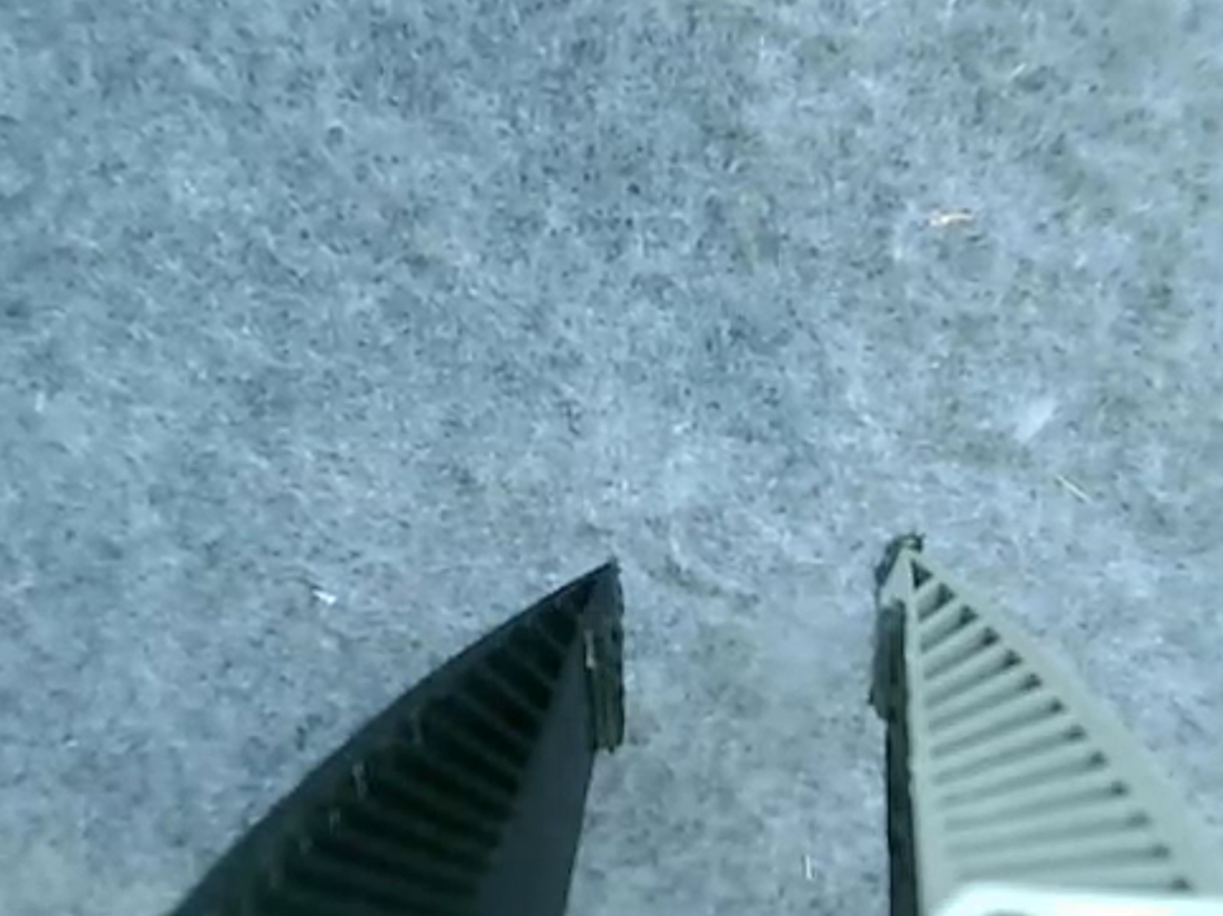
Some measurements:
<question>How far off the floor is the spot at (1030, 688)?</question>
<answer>approximately 1.6 inches</answer>
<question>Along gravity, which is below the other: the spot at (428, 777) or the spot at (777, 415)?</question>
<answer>the spot at (777, 415)</answer>
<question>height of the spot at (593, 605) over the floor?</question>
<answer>approximately 0.8 inches</answer>
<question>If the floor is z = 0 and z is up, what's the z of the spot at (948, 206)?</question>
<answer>approximately 0.0 inches</answer>
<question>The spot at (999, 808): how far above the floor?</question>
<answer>approximately 2.2 inches</answer>
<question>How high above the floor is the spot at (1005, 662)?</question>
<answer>approximately 1.5 inches</answer>
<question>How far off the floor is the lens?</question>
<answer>approximately 5.4 inches</answer>
